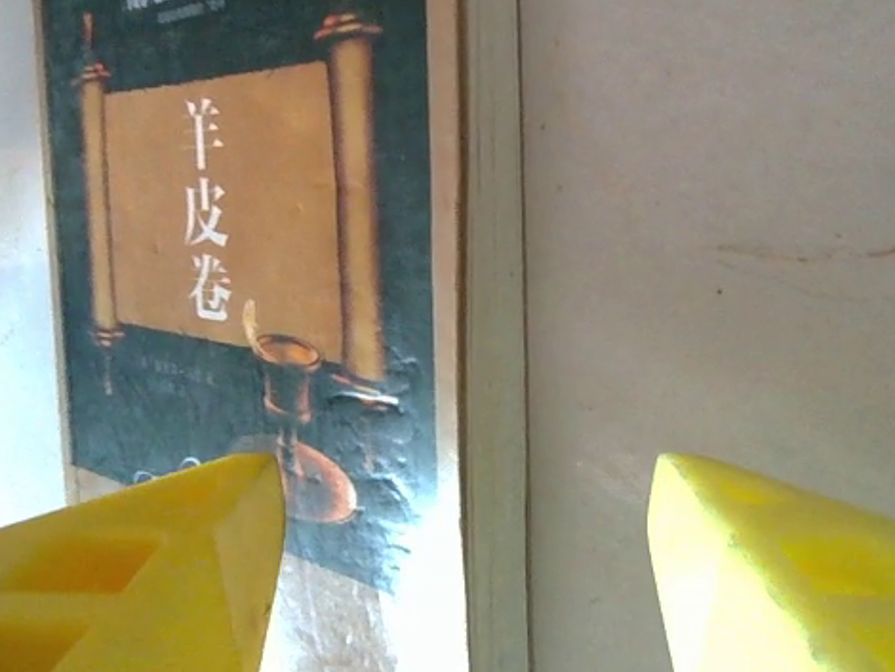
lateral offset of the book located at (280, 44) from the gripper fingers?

3.7 cm to the left.

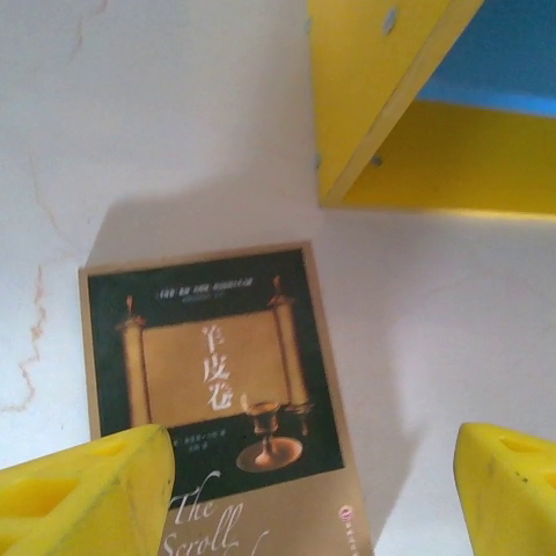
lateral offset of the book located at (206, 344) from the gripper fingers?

6.3 cm to the left.

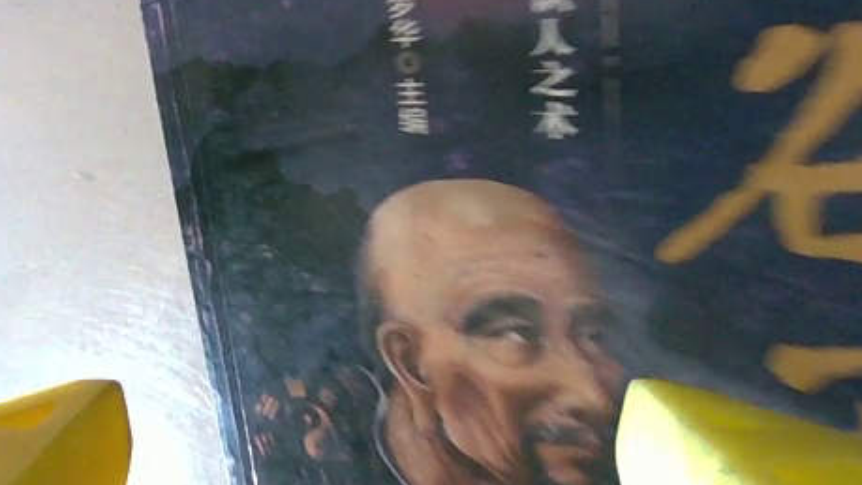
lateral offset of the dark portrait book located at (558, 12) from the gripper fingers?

2.3 cm to the right.

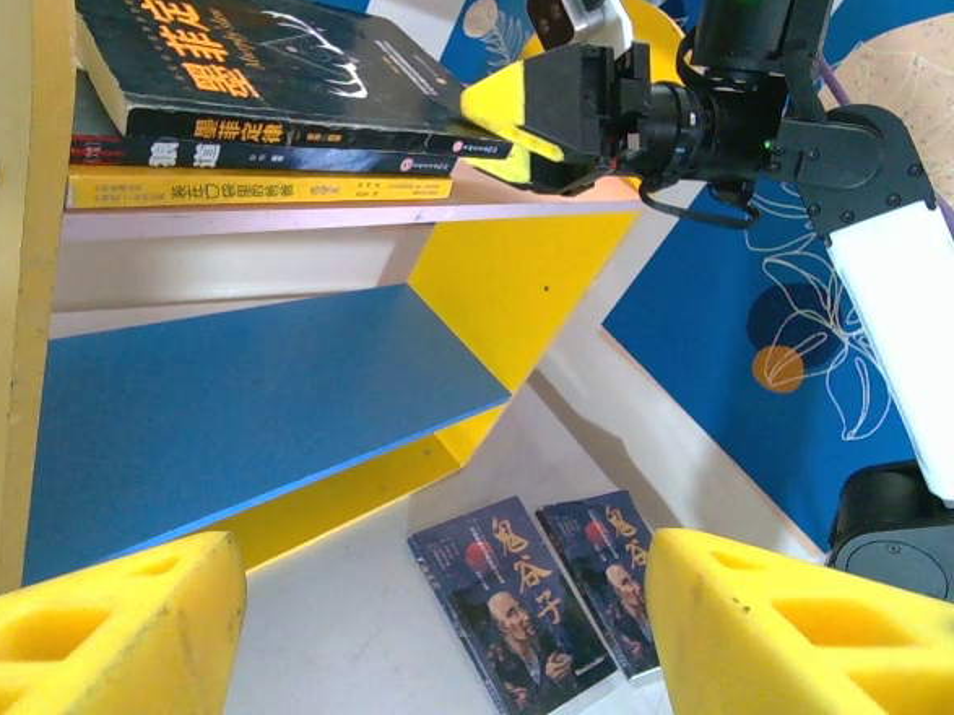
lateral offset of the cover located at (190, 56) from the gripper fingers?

10.8 cm to the left.

